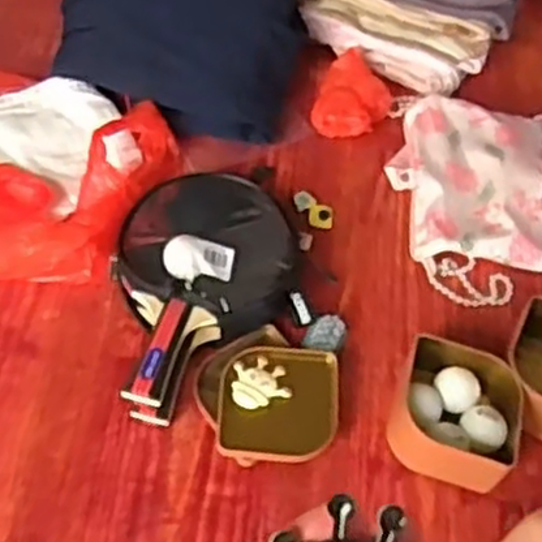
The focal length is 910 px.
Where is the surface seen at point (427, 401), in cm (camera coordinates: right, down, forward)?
(13.3, 11.1, 79.6)

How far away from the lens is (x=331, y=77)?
39.51 inches

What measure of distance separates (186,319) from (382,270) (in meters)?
0.214

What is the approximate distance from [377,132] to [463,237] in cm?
17.2

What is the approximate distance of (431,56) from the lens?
999 mm

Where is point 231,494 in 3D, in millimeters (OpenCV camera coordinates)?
(-34, 185, 767)

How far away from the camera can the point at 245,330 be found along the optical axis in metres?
0.821

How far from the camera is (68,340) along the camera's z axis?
817 millimetres

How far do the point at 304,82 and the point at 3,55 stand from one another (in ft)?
1.134

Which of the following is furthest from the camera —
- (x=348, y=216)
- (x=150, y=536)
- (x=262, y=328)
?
(x=348, y=216)

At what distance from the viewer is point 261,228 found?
87.3 cm

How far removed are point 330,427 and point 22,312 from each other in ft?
0.971

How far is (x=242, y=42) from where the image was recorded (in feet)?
3.073

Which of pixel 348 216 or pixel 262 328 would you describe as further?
pixel 348 216

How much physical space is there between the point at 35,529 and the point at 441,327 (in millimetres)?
407

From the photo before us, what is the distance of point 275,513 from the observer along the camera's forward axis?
2.507 ft

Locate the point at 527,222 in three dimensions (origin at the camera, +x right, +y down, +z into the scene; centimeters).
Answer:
(25.3, -4.9, 91.8)

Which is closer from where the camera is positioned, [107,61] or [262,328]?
[262,328]

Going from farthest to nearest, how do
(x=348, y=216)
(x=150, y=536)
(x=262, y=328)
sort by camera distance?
1. (x=348, y=216)
2. (x=262, y=328)
3. (x=150, y=536)

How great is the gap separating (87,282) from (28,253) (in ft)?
0.213

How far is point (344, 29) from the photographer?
1.019 metres

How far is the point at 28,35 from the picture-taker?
1032 millimetres

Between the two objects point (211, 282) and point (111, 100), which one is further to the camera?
point (111, 100)
